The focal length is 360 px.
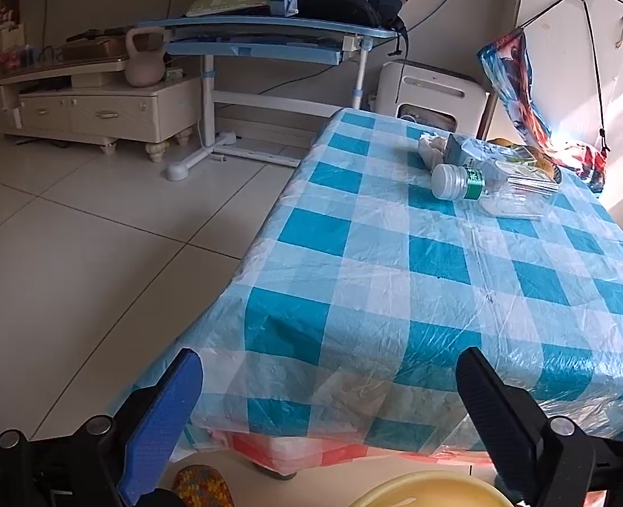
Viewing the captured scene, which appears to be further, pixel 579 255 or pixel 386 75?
pixel 386 75

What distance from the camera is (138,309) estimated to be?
76.3cm

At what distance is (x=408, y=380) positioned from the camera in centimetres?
23.6

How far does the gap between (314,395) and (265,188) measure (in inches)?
40.89

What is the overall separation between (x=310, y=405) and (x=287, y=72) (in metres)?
1.35

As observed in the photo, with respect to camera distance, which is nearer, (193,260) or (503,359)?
(503,359)

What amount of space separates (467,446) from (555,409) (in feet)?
0.32

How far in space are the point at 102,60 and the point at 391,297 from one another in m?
1.55

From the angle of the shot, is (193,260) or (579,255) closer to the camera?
(579,255)

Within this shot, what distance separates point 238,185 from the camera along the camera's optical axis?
123.9cm

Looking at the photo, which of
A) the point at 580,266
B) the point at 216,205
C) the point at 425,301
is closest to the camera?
the point at 425,301

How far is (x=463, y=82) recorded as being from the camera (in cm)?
96.7

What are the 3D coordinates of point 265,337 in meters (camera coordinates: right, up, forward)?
(-0.033, -0.059, 0.245)

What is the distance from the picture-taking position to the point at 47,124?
1.38m

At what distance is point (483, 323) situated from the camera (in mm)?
238

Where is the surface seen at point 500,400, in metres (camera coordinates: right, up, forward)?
(0.050, -0.040, 0.080)

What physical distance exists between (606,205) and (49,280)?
1.87 meters

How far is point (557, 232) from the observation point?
1.212 ft

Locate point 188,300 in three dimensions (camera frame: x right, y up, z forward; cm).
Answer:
(-29.2, -11.1, 80.4)

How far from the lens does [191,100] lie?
51.57 inches

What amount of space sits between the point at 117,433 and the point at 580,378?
0.971ft

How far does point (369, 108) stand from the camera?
1.19m

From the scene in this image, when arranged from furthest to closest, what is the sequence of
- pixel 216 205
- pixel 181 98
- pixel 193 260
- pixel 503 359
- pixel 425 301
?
1. pixel 181 98
2. pixel 216 205
3. pixel 193 260
4. pixel 425 301
5. pixel 503 359
